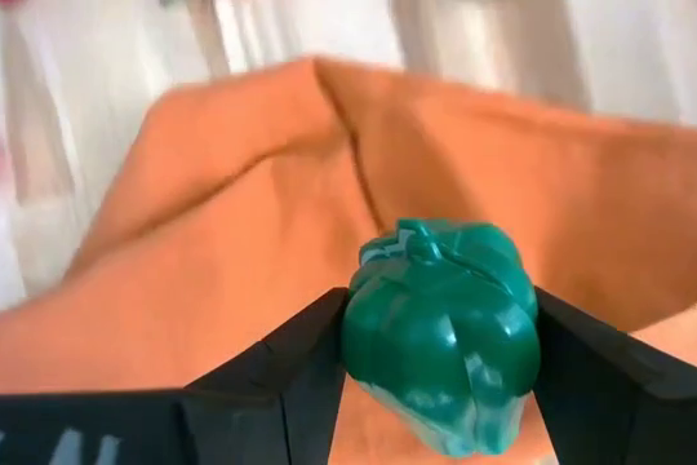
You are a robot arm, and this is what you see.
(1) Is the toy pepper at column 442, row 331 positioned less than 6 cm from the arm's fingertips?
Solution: yes
